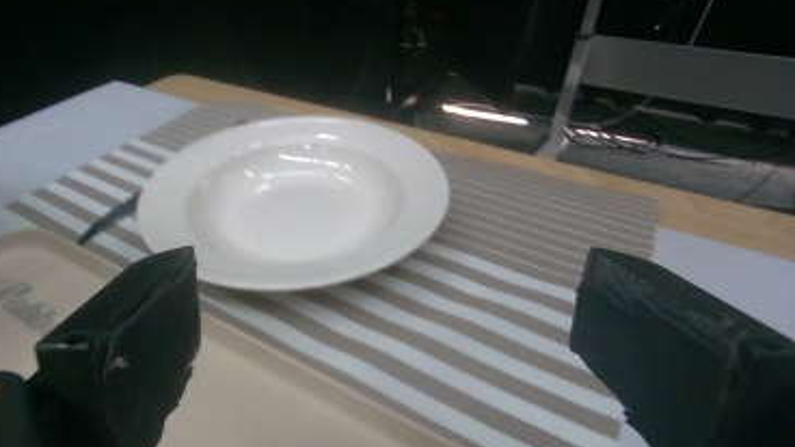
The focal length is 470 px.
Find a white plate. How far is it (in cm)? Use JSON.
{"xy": [303, 199], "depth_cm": 36.4}
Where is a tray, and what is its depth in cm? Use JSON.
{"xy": [277, 439], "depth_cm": 22.1}
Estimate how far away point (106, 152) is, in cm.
44.8
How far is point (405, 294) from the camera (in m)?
0.292
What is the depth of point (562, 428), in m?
0.222
